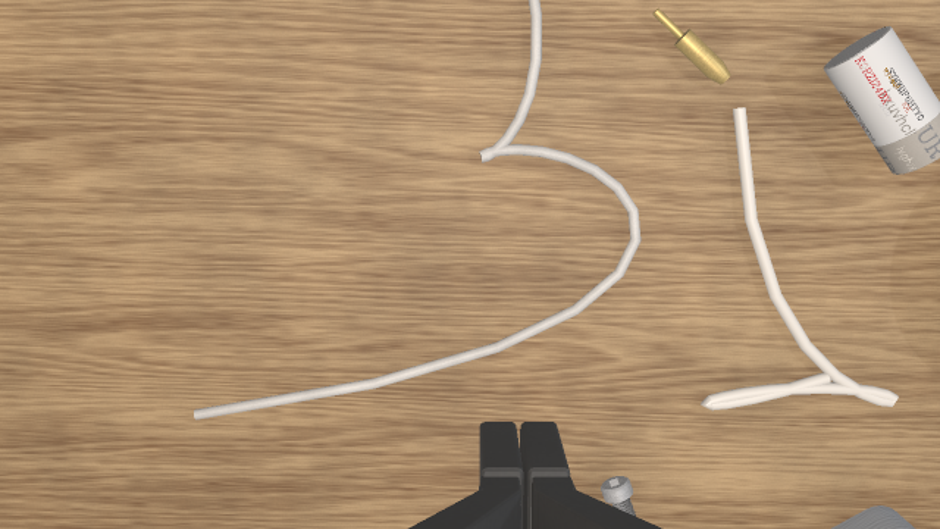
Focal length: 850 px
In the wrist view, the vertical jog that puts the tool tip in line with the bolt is 118 mm down.
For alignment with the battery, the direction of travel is right.
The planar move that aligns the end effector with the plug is 98 mm right and 100 mm up.
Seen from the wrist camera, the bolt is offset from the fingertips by 66 mm right.
